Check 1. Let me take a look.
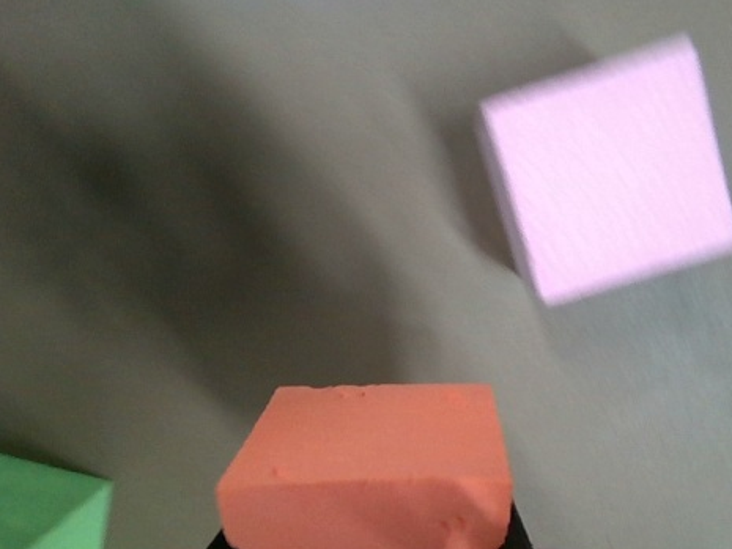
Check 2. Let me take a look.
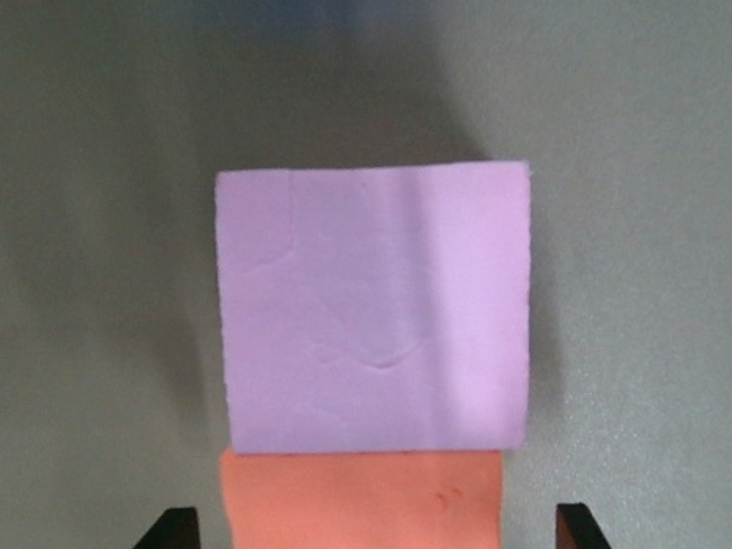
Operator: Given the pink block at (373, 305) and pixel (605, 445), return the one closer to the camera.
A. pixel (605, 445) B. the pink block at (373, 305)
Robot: B
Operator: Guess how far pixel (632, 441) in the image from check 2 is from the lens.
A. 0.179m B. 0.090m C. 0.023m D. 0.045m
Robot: A
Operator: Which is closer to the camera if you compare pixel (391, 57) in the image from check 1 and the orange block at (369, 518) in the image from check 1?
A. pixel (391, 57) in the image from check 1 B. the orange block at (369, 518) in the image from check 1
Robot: B
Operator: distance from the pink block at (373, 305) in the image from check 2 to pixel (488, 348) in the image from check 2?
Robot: 0.025m.
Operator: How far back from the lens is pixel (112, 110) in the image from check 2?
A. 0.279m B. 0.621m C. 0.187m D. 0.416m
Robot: C
